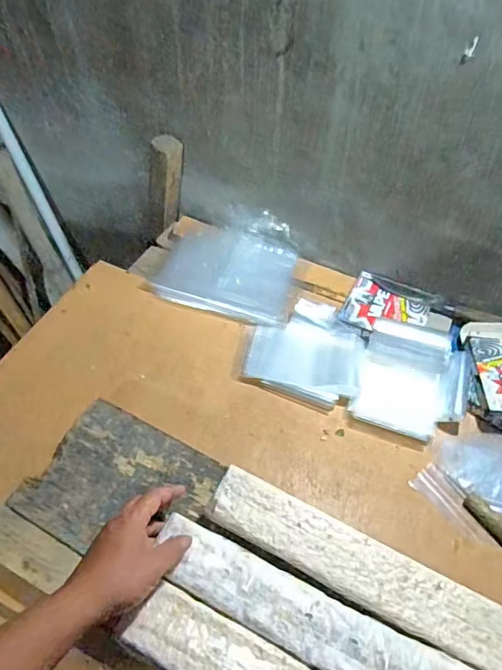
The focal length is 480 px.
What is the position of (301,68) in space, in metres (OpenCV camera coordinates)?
(0.070, -0.373, 0.672)

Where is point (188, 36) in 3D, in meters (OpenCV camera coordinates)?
(-0.092, -0.438, 0.705)

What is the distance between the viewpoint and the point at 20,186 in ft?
3.799

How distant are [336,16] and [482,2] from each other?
16.8 centimetres

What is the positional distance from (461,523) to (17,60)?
110.2cm

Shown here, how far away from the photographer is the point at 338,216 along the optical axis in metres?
0.835

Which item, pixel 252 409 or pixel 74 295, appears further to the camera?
pixel 74 295

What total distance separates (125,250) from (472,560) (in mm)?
968

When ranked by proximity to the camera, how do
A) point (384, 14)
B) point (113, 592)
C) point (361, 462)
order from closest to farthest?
point (113, 592), point (384, 14), point (361, 462)

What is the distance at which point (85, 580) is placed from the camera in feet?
1.446

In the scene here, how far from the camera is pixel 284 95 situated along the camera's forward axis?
71.1 cm

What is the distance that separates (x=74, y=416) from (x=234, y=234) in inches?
17.72

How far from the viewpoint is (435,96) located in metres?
0.616

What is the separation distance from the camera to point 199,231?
946 millimetres

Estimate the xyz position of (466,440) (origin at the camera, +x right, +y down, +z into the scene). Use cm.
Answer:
(32.2, 15.7, 71.7)

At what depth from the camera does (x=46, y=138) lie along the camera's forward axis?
105.4 cm

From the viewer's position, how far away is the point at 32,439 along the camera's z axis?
2.222ft

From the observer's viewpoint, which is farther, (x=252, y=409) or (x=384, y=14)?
(x=252, y=409)

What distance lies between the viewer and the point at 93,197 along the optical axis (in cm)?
113.2

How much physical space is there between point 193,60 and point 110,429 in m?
0.562

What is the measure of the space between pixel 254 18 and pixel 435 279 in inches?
19.34

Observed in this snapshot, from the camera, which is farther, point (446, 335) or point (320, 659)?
point (446, 335)

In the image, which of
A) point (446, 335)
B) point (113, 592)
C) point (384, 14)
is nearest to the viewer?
point (113, 592)
